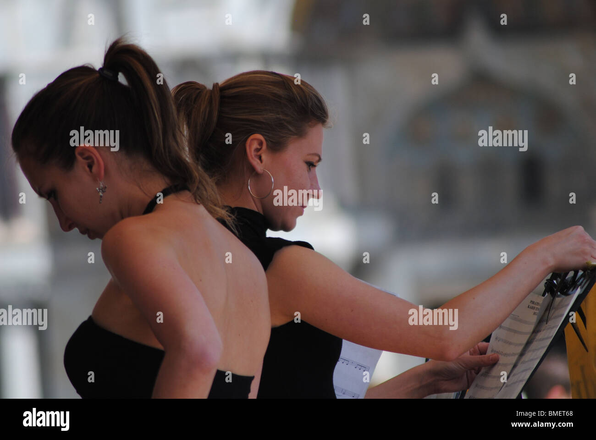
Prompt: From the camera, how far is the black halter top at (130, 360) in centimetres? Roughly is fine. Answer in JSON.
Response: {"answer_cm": 139}

